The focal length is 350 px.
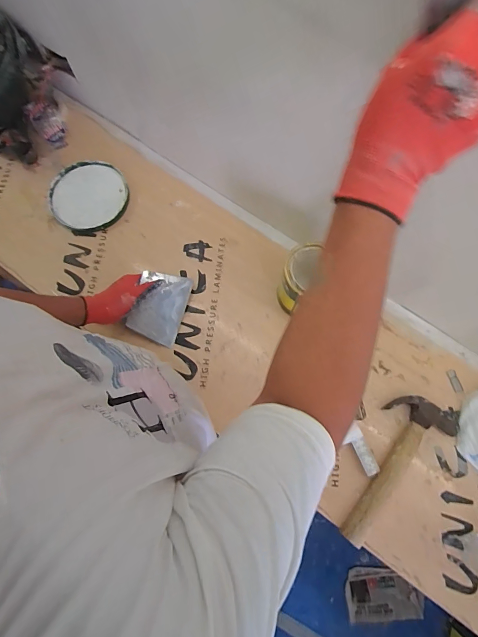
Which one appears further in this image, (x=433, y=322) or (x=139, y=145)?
(x=139, y=145)

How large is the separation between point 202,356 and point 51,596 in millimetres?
527

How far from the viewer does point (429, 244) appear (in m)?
0.572

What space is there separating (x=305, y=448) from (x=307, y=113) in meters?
0.548

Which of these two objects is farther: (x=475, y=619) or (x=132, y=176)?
(x=132, y=176)

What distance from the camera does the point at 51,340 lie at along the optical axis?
292 millimetres

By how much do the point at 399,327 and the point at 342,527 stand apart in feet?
1.267

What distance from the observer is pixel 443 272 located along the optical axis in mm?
600

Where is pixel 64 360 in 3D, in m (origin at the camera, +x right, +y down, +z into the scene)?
(-0.147, 0.035, 0.290)

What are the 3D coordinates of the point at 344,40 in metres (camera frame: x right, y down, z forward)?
(0.142, -0.376, 0.468)

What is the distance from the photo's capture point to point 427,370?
2.235 feet

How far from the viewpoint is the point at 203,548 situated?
0.210 meters

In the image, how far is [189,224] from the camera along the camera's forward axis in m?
0.771

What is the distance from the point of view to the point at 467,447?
623 mm

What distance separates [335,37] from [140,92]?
16.00 inches

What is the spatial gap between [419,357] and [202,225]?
1.733ft

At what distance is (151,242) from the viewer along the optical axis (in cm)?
75.5

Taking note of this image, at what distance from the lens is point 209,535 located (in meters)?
0.217

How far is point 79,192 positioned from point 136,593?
2.617 feet

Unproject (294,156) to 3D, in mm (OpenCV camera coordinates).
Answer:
(106, -307, 655)

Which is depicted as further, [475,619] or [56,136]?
[56,136]

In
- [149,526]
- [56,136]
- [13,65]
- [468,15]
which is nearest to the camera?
[149,526]

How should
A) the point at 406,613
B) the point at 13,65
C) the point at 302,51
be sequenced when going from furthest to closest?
the point at 406,613 > the point at 13,65 > the point at 302,51
